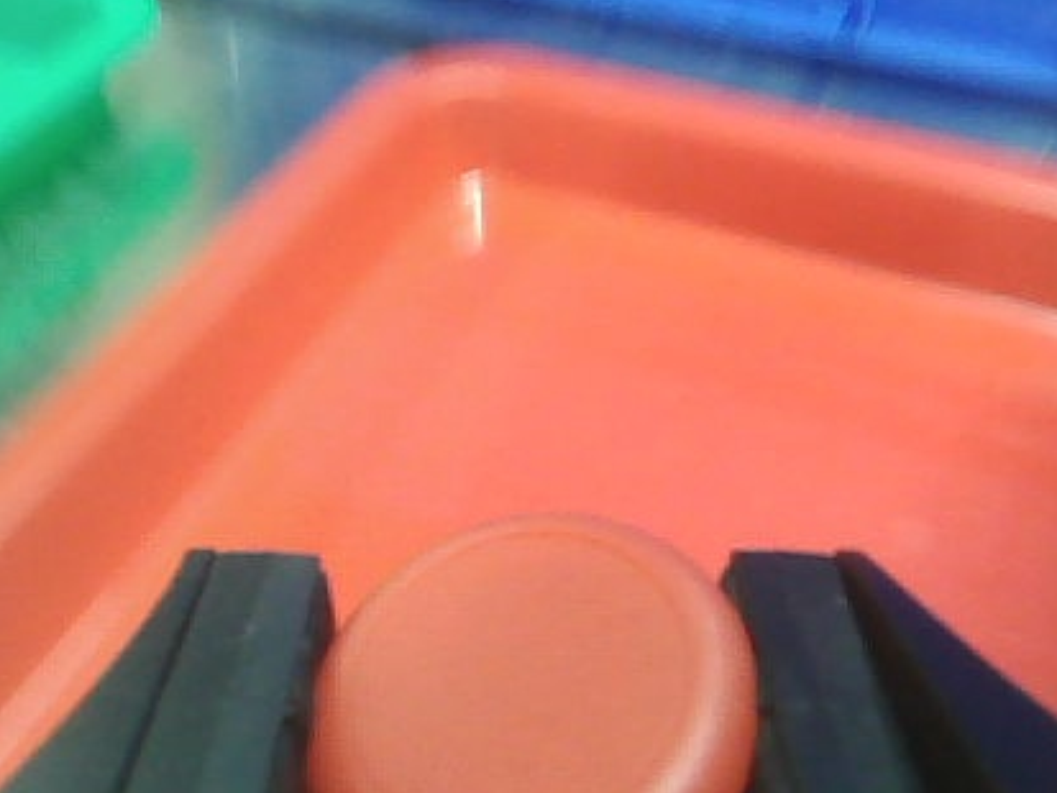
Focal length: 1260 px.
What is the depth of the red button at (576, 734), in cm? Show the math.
Real size ≈ 3.1 cm
Edge pixels: (316, 734), (753, 734)
Size in pixels = 753 − 316 = 437 px
Depth = focal length × real size / size in pixels = 1260 × 3.1 / 437 = 8.9 cm
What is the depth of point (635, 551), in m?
0.100
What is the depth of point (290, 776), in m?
0.088
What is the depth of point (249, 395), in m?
0.280
